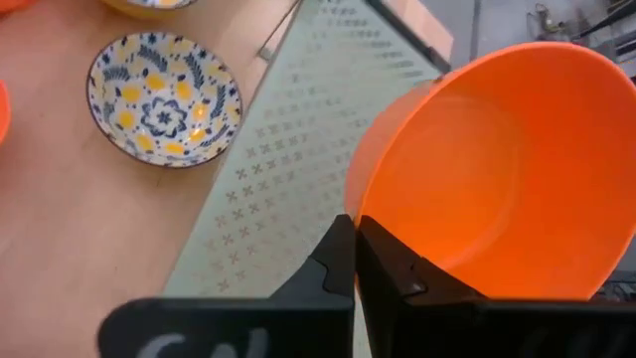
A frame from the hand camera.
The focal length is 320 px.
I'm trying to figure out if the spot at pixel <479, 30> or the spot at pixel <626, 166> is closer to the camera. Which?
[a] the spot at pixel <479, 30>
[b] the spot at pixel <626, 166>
[b]
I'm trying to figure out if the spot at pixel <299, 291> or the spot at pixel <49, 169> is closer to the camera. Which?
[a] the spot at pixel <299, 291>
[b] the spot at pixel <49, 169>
[a]
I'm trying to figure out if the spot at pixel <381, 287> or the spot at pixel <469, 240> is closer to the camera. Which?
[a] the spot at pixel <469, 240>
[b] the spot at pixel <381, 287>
[b]
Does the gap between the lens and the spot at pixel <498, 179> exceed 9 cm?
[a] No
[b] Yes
[b]
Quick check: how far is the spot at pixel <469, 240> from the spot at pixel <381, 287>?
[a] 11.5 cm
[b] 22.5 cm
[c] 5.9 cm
[a]
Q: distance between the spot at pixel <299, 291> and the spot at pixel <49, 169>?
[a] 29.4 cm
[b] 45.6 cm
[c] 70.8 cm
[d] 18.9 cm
[a]
